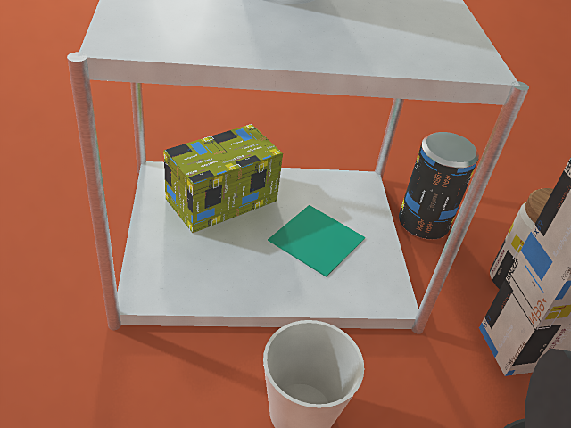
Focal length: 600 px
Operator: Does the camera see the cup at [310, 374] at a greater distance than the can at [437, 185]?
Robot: No.
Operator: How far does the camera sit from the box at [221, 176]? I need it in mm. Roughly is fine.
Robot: About 652 millimeters.
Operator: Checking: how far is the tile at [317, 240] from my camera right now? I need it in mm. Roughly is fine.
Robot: About 693 millimeters.
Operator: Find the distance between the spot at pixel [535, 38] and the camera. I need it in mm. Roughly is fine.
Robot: About 1223 millimeters.
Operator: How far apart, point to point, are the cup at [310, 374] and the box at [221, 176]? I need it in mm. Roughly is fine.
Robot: About 232 millimeters.
